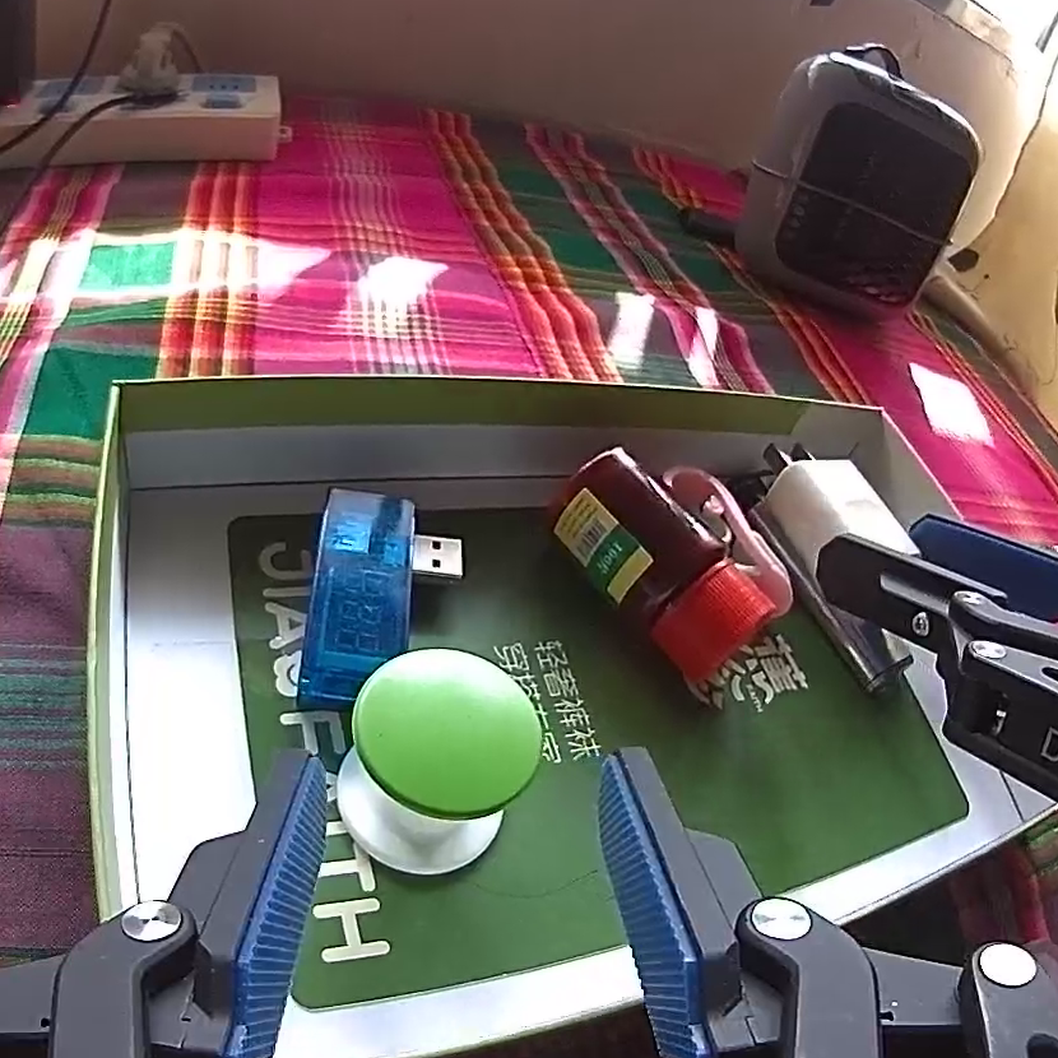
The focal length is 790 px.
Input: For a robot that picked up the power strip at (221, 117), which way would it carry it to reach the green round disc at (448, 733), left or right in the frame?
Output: Right.
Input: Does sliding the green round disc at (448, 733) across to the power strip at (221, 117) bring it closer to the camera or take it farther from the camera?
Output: Farther.
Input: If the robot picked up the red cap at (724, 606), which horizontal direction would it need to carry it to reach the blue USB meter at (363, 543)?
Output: Left.
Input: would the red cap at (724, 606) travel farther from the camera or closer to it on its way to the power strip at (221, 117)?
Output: Farther.
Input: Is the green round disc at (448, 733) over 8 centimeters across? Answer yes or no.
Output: No.
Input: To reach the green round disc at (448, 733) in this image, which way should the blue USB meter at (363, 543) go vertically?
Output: Down.
